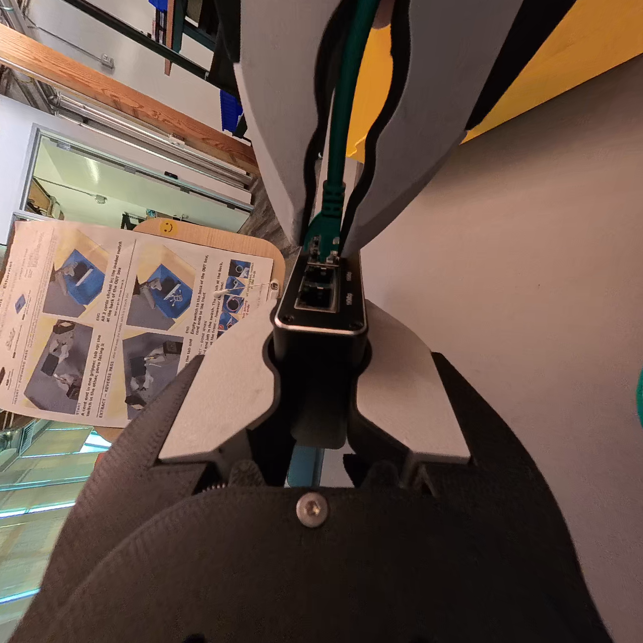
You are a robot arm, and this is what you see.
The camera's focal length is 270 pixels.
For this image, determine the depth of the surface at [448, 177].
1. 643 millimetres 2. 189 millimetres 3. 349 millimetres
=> 3. 349 millimetres
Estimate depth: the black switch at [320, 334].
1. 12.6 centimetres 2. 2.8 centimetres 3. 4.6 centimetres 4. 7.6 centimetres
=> 4. 7.6 centimetres
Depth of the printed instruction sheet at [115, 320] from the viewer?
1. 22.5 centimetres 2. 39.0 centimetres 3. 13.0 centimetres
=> 2. 39.0 centimetres
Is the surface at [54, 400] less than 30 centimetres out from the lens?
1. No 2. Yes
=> 1. No
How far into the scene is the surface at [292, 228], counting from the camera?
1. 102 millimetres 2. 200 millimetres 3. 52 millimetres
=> 1. 102 millimetres
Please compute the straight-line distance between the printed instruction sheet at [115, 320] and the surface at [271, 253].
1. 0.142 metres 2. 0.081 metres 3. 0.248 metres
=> 3. 0.248 metres
